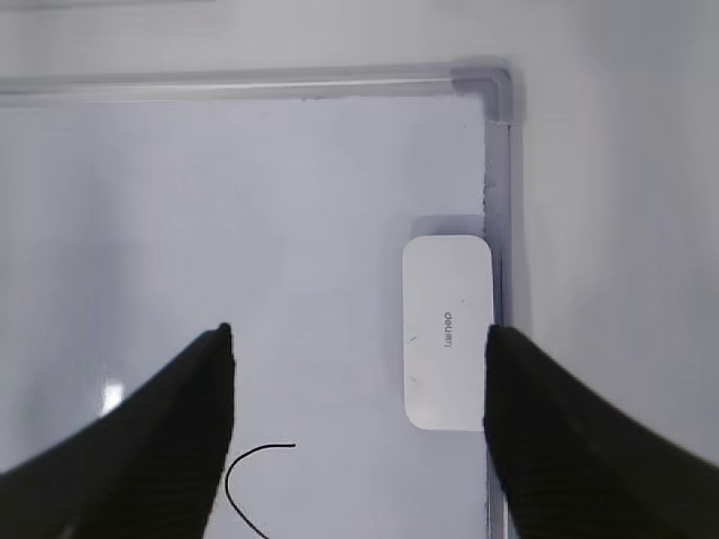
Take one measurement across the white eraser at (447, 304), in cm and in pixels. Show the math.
Physical size ≈ 13.2 cm
Opposite edges: (447, 236), (447, 429)
Size in the image = 429 - 236 = 193 px
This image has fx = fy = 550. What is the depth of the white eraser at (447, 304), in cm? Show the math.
Distance from the camera = focal length × physical size / size in the image = 550 × 13.2 / 193 = 37.6 cm
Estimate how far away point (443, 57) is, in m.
0.437
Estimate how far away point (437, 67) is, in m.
0.434
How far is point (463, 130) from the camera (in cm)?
42.4
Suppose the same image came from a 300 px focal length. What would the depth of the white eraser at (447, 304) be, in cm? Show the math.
Distance from the camera = focal length × physical size / size in the image = 300 × 13.2 / 193 = 20.5 cm
